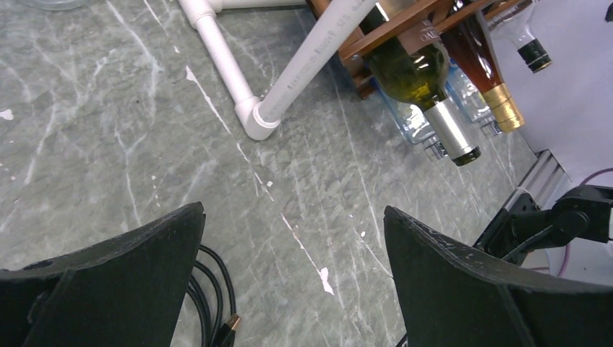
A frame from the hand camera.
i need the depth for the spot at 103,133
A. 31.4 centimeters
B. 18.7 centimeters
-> A
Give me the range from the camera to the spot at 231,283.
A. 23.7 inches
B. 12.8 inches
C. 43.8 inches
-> B
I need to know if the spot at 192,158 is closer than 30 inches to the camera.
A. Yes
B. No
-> A
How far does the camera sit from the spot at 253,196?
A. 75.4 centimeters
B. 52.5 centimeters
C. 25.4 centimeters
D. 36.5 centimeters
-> D
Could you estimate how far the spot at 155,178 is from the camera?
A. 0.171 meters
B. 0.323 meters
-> B
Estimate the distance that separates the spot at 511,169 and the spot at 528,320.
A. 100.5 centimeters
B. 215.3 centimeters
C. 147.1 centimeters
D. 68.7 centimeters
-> D
